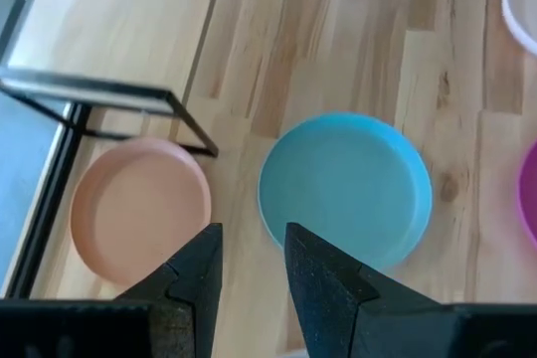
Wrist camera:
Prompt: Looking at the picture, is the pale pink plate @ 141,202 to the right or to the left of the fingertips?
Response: left

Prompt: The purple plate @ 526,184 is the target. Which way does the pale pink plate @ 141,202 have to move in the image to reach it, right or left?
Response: right

